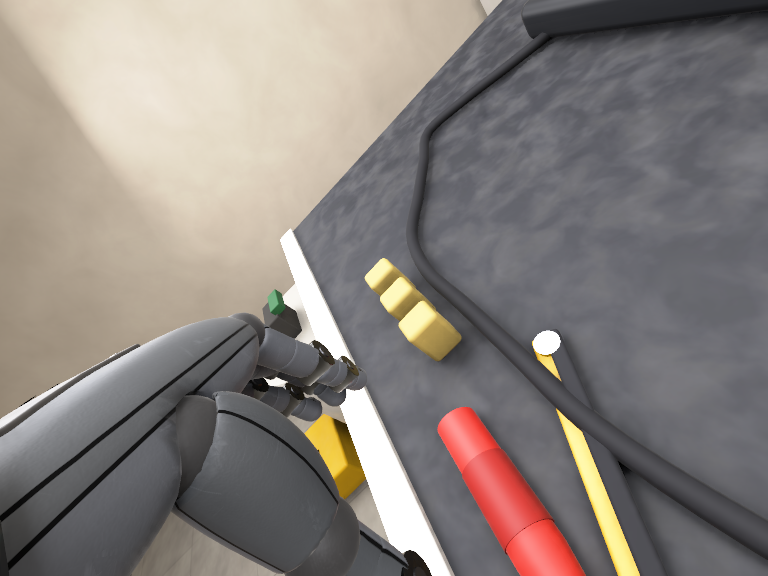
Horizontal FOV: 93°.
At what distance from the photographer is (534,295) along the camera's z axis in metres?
0.322

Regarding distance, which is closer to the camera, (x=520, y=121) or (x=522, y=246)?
(x=522, y=246)

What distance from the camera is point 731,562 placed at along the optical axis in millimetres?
174

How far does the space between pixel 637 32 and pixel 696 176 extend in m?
0.251

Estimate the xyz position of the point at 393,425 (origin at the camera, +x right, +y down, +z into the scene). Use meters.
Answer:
(0.009, 0.129, 0.345)

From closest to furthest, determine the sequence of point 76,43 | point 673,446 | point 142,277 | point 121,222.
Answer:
point 673,446 → point 76,43 → point 121,222 → point 142,277

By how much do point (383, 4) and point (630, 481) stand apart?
2.225 m

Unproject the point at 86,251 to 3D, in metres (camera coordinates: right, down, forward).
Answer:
(-1.506, -0.185, 1.860)

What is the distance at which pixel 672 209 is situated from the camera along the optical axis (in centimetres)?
28.3

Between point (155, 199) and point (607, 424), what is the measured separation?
215.6cm

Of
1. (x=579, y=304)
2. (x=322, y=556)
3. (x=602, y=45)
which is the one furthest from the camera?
(x=602, y=45)

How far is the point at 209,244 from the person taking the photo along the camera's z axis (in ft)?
6.755

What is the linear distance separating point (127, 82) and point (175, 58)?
0.233 m

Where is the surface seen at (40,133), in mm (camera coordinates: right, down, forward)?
(-1489, -670, 1592)

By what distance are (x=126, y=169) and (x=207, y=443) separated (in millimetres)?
2160

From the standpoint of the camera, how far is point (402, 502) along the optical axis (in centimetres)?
28.9

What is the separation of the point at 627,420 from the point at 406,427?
17.4cm

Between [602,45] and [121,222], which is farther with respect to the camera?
[121,222]

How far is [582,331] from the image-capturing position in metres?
0.278

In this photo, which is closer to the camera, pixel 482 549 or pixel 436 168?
pixel 482 549

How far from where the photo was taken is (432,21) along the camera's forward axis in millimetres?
1943

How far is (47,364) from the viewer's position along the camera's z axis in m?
2.044

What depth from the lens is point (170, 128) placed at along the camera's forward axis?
175.0cm
